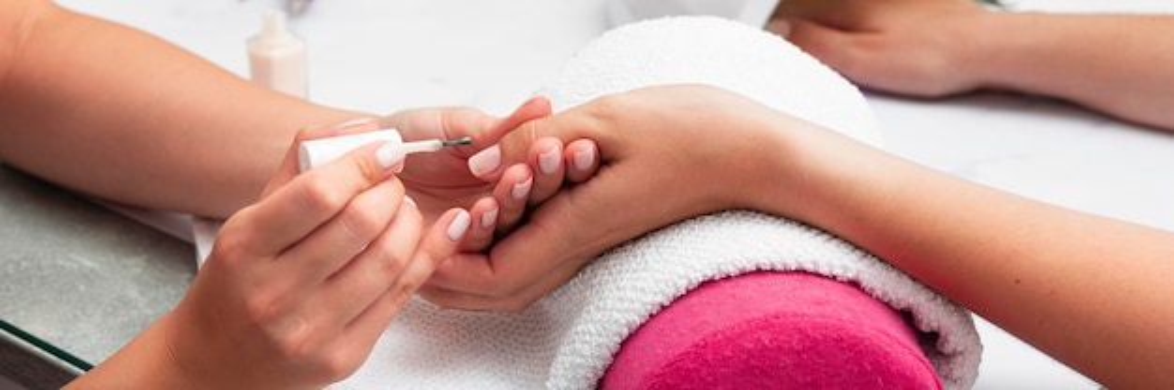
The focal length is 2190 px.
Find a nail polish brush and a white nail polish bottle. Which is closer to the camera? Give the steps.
Nail polish brush: at (359, 139), depth ≈ 76.1 cm
White nail polish bottle: at (278, 57), depth ≈ 101.9 cm
Compare the depths: 76.1 < 101.9
Closer: nail polish brush
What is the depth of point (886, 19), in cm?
113.7
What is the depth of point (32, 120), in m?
0.96
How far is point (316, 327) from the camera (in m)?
0.74
